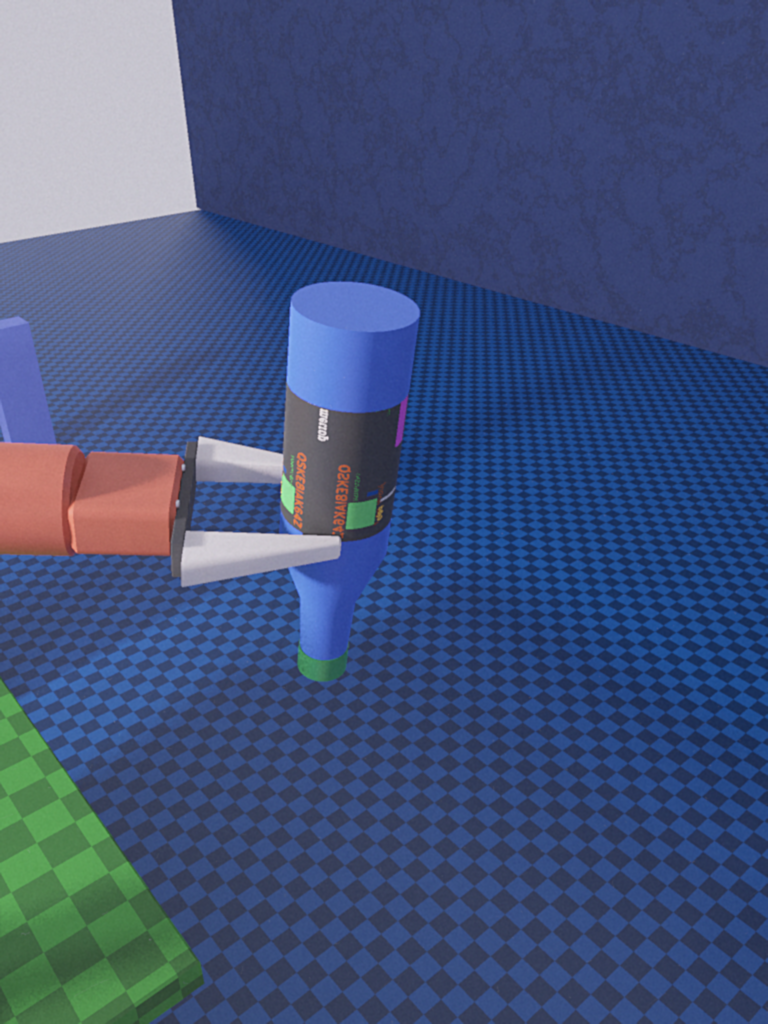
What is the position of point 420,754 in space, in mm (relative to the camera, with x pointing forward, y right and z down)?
(1599, 66, 441)

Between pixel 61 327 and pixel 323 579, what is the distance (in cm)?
365.6

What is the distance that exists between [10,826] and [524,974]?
823 millimetres

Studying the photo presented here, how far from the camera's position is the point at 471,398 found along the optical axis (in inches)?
118.63

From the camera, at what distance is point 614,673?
1780 millimetres

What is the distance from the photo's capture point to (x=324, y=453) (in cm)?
42.1

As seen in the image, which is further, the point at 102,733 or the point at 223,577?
the point at 102,733

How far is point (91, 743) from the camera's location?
163.8cm

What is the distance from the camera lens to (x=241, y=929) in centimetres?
130.4

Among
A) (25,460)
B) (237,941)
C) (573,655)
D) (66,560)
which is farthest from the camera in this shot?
(66,560)

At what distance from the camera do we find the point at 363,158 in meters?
4.480

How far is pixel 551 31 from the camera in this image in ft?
11.205

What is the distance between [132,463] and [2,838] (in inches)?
16.31

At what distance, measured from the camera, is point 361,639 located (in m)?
1.890

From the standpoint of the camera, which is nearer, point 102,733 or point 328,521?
point 328,521

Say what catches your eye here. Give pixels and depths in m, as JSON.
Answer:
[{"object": "bottle", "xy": [343, 449], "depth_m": 0.418}]

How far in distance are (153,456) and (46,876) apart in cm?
39.4

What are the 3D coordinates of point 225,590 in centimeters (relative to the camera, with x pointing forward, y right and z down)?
(205.7, -37.1, 18.4)
